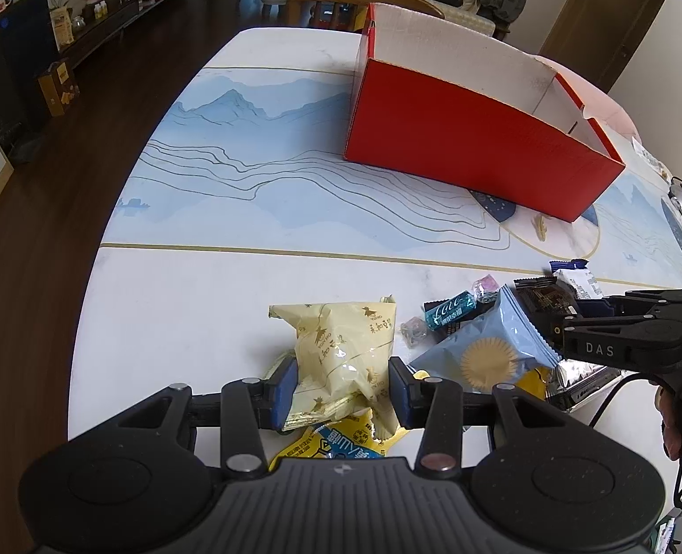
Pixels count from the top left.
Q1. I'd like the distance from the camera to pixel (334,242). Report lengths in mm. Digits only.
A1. 252

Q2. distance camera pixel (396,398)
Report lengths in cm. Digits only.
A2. 12.3

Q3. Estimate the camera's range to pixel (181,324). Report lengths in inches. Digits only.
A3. 7.9

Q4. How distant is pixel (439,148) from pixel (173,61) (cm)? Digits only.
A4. 231.0

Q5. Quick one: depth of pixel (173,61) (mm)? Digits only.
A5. 1685

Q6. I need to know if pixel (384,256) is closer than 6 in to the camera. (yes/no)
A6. no

